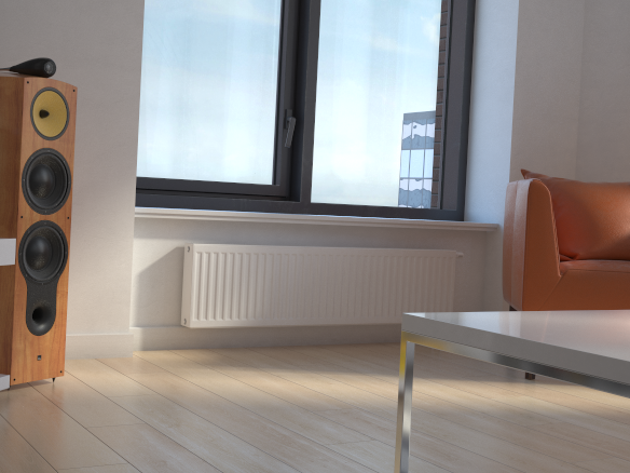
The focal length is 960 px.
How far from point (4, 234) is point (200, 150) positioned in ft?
5.06

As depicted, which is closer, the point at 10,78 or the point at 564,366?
the point at 564,366

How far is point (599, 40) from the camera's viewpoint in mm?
4985

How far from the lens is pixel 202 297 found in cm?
405

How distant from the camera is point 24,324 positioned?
3084 millimetres

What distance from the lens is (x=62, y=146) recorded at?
3.18m

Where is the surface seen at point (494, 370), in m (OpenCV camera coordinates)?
(0.74, 0.56, 3.97)

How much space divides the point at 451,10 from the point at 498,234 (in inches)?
49.6

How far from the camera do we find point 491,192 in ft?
16.1

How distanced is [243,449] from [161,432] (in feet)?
0.90

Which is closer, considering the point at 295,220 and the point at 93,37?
the point at 93,37

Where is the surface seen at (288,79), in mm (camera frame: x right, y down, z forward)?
(-128, -761, 4624)

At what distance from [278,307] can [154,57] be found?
4.14 feet

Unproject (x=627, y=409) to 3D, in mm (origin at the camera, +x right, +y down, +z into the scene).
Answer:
(1072, 594, 3300)

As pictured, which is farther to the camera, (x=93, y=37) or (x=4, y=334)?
(x=93, y=37)

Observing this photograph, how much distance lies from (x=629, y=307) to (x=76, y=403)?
2126mm

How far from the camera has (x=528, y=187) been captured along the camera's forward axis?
12.4 ft

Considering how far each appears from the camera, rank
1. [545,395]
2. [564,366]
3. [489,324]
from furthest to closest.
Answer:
1. [545,395]
2. [489,324]
3. [564,366]

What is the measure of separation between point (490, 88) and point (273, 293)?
1.66 m

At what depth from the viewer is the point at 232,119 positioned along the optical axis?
4.54m

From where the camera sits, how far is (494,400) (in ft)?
11.0

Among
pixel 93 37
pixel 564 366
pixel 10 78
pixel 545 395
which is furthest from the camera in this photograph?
pixel 93 37

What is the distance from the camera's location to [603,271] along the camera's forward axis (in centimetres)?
376
